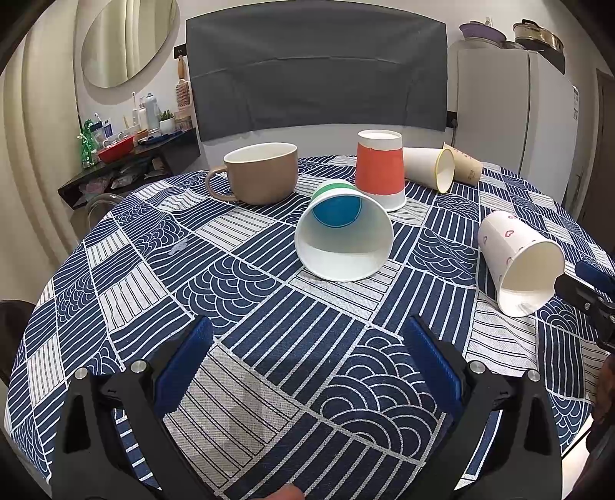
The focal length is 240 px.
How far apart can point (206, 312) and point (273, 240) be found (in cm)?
10.5

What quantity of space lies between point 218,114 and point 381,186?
2.897ft

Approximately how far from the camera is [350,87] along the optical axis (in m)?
0.806

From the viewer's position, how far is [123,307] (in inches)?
6.68

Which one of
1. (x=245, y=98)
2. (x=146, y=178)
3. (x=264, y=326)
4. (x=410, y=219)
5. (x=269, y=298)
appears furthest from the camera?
(x=245, y=98)

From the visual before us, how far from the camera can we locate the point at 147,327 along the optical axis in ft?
0.510

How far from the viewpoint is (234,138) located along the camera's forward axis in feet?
2.975

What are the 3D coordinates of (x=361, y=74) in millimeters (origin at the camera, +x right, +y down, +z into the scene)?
(230, -735, 769)

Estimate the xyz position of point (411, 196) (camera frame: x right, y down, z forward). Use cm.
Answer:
(15.4, -7.9, 31.9)

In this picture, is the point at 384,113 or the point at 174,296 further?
the point at 384,113

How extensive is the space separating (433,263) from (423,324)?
13.2cm

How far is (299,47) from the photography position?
0.687 meters

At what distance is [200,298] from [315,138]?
92.7 centimetres

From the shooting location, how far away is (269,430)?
0.102 meters

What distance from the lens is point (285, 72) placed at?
29.57 inches

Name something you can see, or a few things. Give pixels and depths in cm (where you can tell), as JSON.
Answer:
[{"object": "orange cup", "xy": [380, 173], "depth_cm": 25.7}, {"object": "heart cup", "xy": [519, 261]}, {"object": "worktop", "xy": [268, 384], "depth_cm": 12.5}, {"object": "mug", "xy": [261, 173], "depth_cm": 26.7}, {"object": "green-band cup", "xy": [344, 231]}]

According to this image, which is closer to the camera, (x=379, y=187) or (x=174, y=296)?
(x=174, y=296)

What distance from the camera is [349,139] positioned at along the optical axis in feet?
3.114
